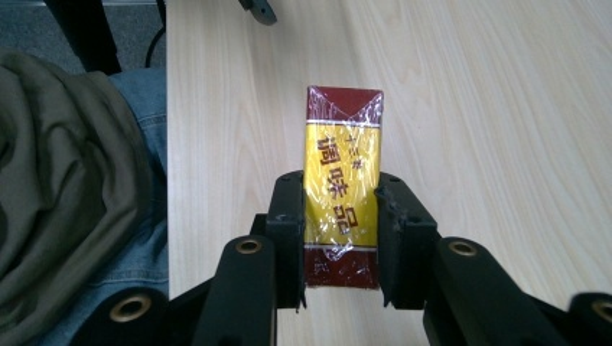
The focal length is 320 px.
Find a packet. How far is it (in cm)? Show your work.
Position in the image: (345, 110)
Edge pixels: (305, 186), (374, 188)
Span in pixels = √((374 - 305)² + (188 - 186)²) = 69 px
Physical span ≈ 2.1 cm
Depth = focal length · physical span / span in pixels = 320 · 2.1 / 69 = 9.7 cm
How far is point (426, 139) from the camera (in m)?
0.307
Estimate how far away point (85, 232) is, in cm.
31.3
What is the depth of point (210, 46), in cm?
32.1
